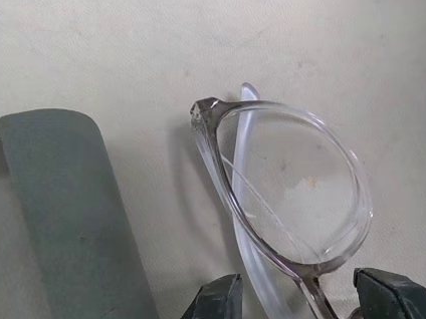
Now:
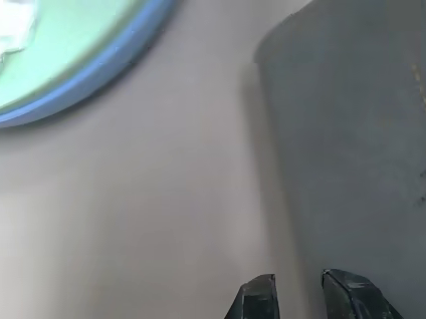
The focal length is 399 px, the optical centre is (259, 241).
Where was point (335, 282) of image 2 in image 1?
on the gripper
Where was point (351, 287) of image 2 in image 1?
on the gripper
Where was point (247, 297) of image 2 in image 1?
on the gripper
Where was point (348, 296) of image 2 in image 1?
on the gripper
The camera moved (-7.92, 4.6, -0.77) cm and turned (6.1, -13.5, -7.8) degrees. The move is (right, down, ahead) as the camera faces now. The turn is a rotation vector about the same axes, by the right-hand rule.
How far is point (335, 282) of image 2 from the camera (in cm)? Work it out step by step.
Same point in image 1: it moves with the camera, so can't triangulate
Depth by eye ~ 8.9 cm
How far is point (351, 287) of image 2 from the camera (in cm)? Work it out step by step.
Same point in image 1: it moves with the camera, so can't triangulate
Depth by eye ~ 8.4 cm
